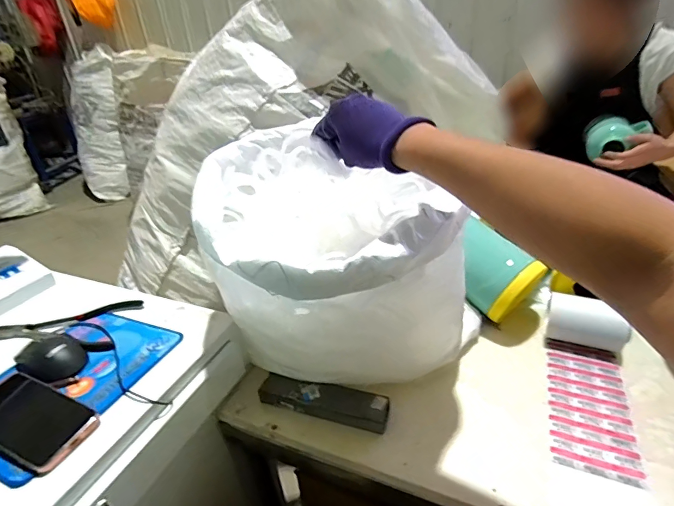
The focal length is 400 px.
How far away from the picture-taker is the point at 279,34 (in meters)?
0.85

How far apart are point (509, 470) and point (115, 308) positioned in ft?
2.11

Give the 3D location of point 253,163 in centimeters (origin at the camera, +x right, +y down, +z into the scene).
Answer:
(-12.9, -13.8, 62.2)

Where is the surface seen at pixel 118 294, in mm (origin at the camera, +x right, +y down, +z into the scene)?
(-391, 74, 722)

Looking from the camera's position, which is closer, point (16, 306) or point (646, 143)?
point (16, 306)

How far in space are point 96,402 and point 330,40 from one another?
754mm

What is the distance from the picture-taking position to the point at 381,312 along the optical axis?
1.537 ft

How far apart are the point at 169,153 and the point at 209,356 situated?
1.802ft

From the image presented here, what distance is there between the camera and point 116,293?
72.7 cm

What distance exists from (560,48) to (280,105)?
40.03 inches

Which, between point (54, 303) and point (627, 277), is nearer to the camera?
point (627, 277)

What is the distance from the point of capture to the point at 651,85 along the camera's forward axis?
1227 millimetres

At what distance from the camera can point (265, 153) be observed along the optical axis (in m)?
0.63

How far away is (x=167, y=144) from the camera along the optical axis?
37.09 inches

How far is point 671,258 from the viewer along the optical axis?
264 millimetres

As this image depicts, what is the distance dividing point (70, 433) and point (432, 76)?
0.85 m

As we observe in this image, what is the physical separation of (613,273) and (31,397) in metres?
0.63

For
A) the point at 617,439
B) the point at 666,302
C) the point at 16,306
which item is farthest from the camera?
the point at 16,306

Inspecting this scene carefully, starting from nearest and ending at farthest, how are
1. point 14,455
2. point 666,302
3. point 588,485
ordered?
1. point 666,302
2. point 14,455
3. point 588,485

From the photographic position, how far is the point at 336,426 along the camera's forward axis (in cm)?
58.0

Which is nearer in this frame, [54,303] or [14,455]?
[14,455]

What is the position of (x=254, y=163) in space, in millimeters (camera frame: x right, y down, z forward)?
(-128, -137, 622)

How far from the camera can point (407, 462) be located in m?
0.54
